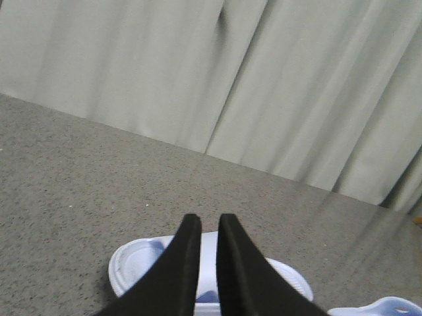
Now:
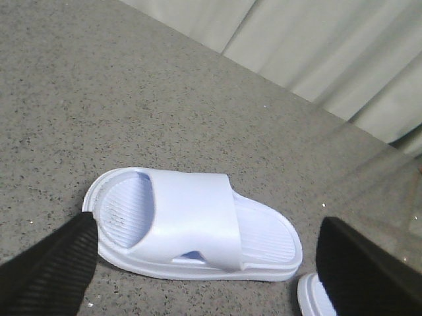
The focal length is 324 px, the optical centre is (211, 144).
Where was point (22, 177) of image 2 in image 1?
[54, 260]
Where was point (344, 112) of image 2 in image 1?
[325, 183]
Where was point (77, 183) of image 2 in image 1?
[100, 261]
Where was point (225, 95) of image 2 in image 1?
[214, 182]
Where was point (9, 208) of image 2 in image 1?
[47, 284]
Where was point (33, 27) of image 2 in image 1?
[51, 154]
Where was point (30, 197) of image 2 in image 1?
[63, 275]
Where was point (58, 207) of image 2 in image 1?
[87, 281]
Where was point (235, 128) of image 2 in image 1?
[228, 206]
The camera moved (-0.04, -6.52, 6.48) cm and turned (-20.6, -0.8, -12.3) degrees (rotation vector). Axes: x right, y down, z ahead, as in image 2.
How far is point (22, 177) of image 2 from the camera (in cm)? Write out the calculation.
Match in image 1: (54, 260)
Lens distortion: small
Without the rotation = (54, 260) rotated by (20.6, 0.8, 12.3) degrees = (58, 106)
Parallax in y = 106 - 177 = -71 px
Pixels from centre = 106 - 144 = -38 px
Depth = (focal length * move down - pixels from centre * move ahead) / parallax = (324 * (-6.52) - (-38) * 6.48) / (-71) = (-2112.48 - (-246.24)) / (-71) = -1866.24 / (-71) = 26.3 cm
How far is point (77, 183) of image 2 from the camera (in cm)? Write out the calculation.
Match in image 1: (100, 261)
Lens distortion: small
Without the rotation = (100, 261) rotated by (20.6, 0.8, 12.3) degrees = (101, 116)
Parallax in y = 116 - 183 = -67 px
Pixels from centre = 116 - 144 = -28 px
Depth = (focal length * move down - pixels from centre * move ahead) / parallax = (324 * (-6.52) - (-28) * 6.48) / (-67) = (-2112.48 - (-181.44)) / (-67) = -1931.04 / (-67) = 28.8 cm
